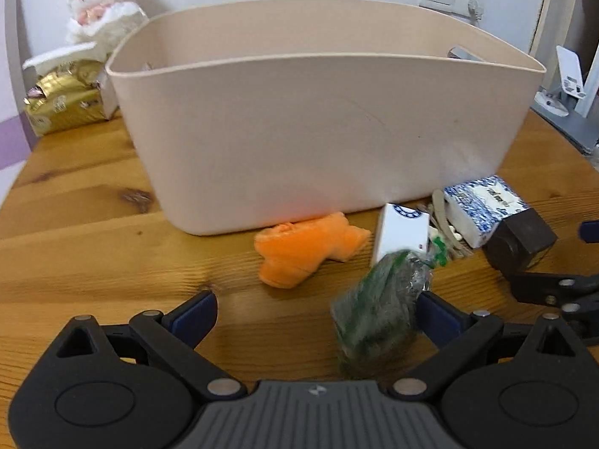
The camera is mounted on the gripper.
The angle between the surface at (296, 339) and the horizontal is 0°.
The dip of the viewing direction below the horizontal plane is 48°.
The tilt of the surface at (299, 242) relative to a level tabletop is 20°.
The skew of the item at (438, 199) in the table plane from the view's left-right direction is 68°.
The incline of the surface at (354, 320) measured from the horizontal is 40°.
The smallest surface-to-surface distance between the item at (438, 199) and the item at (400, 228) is 1 centimeter.
